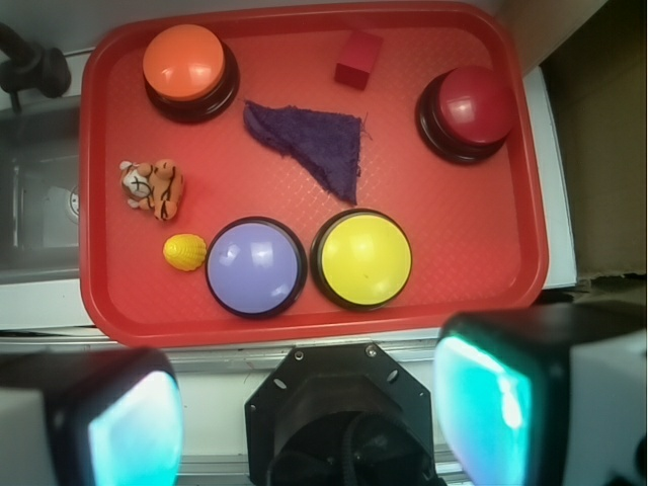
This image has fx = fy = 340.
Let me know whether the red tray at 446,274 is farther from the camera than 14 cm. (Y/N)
Y

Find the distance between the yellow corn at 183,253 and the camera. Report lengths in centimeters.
Roughly 27 cm.

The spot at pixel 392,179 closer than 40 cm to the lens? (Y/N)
Y

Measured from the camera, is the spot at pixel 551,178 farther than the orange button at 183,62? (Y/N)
Y

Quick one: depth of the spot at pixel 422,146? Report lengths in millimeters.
Around 308 mm.

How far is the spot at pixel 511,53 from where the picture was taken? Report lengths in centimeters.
30 cm from the camera.

